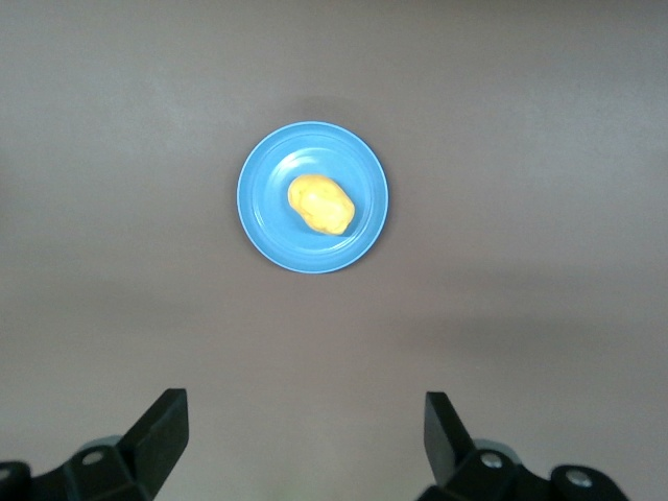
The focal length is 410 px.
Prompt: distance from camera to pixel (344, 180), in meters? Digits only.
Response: 0.54

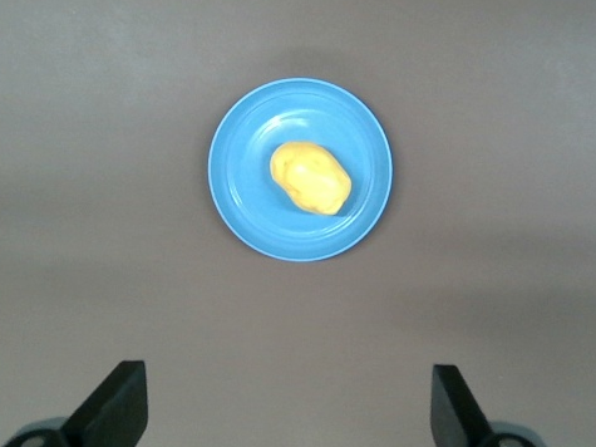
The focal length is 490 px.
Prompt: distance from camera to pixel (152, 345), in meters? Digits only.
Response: 0.60

